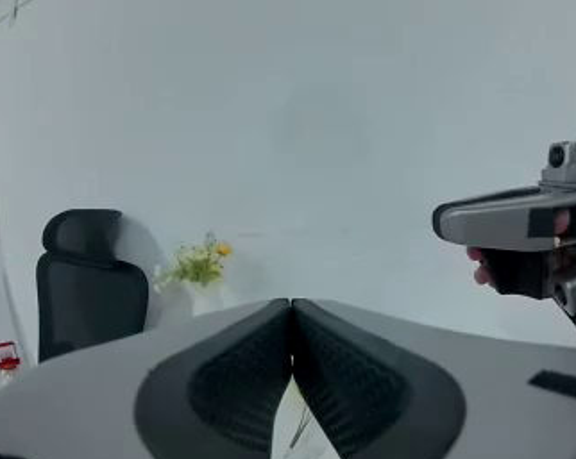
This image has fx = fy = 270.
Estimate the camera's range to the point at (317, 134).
66.3 centimetres

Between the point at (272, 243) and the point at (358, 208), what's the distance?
25.0 centimetres

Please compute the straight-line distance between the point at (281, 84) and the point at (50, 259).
96.4 centimetres

